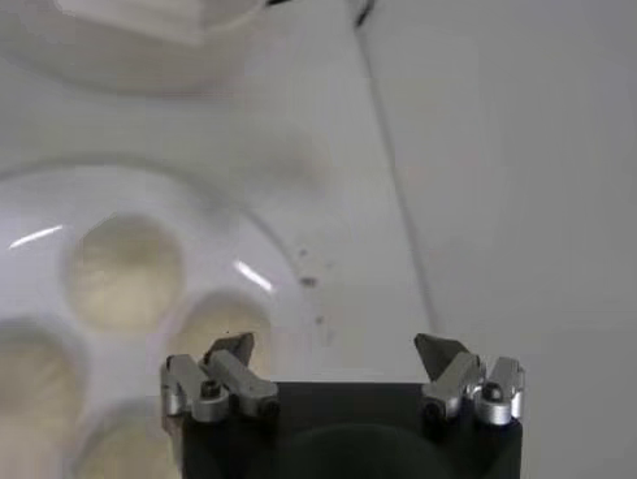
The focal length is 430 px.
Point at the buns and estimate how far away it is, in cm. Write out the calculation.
Pixel: (122, 270)
Edge pixels: (124, 215), (124, 332)
Span in pixels = 332 - 215 = 117 px
True span ≈ 8.9 cm
Depth = focal length * true span / span in pixels = 430 * 8.9 / 117 = 32.7 cm
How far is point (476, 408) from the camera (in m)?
0.150
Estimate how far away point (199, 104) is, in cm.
38.7
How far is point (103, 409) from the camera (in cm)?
29.9
